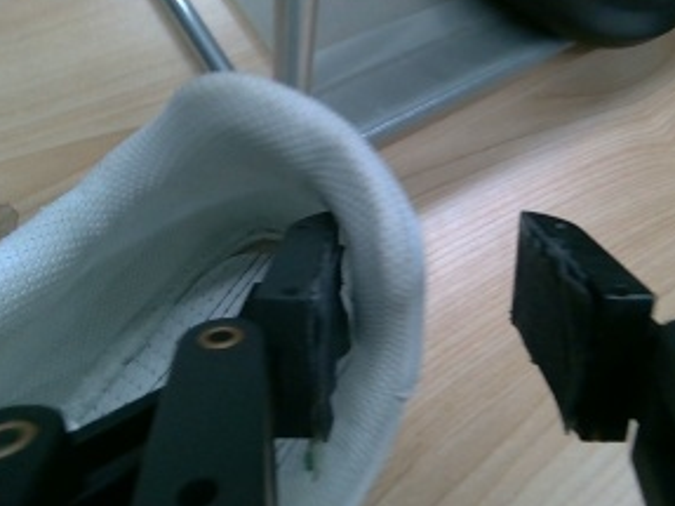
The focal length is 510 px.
Prompt: Between the point at (278, 128) and the point at (114, 370), how far is it?
A: 5.7 inches
B: 3.8 inches
Response: B

Prompt: For this image, determine the depth of the point at (168, 307).
A: 6.3 inches
B: 11.9 inches
C: 22.6 inches
D: 43.0 inches
Response: A

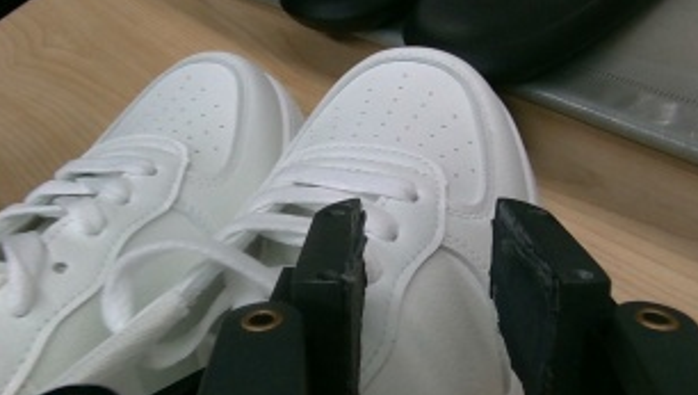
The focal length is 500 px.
Prompt: Between the point at (553, 55) and the point at (372, 238), how far is it?
A: 3.9 inches
B: 6.0 inches
Response: B

Prompt: For this image, determine the depth of the point at (539, 81).
A: 15.6 inches
B: 9.1 inches
C: 5.3 inches
Response: B

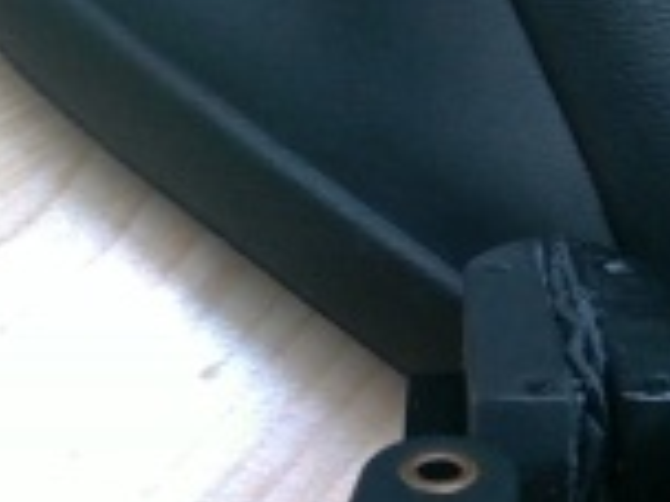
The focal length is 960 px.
Prompt: Between the point at (266, 195) and the point at (632, 209), how far is it?
A: 3.2 inches
B: 1.0 inches
C: 1.8 inches
D: 0.5 inches
Response: C

Prompt: For this image, determine the depth of the point at (346, 77).
A: 3.5 inches
B: 5.6 inches
Response: B

